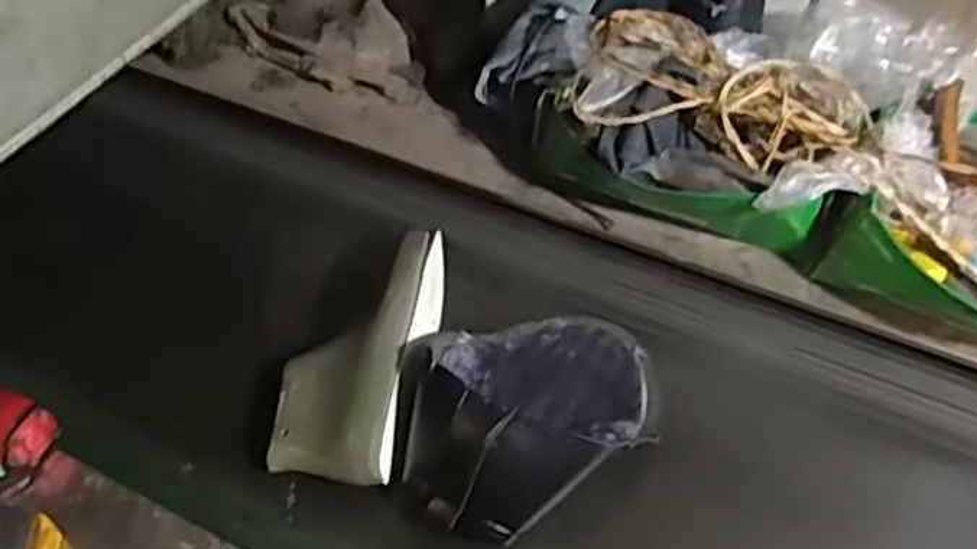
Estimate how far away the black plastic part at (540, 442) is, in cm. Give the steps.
Endpoints: (405, 435), (658, 435)
Physical span ≈ 22.3 cm
Apparent span = 658 - 405 = 253 px
Focal length ≈ 860 px
Depth = focal length * physical span / apparent span = 860 * 22.3 / 253 = 75.8 cm
